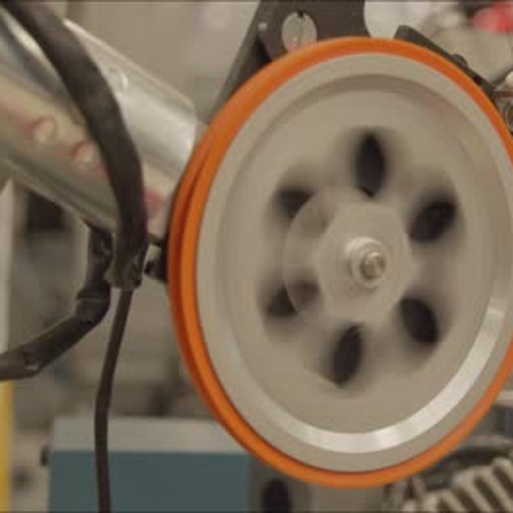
Is the orange rim of wheel at (x=191, y=236) less than 1 m out from the lens?

yes

what depth is the spot at pixel (x=377, y=434) at
Use m.

around 0.799 m

What is the Euclidean distance between the orange rim of wheel at (x=191, y=236) and the spot at pixel (x=274, y=156) (m)?

around 0.057 m

How far apart are the spot at pixel (x=377, y=434) and the spot at pixel (x=348, y=121) in real space, point to point (m)?

around 0.149 m

Let me know the depth of the spot at pixel (x=348, y=121). Use m.

around 0.787 m

What distance is the spot at pixel (x=274, y=156) from the camera at (m)?

around 0.765 m

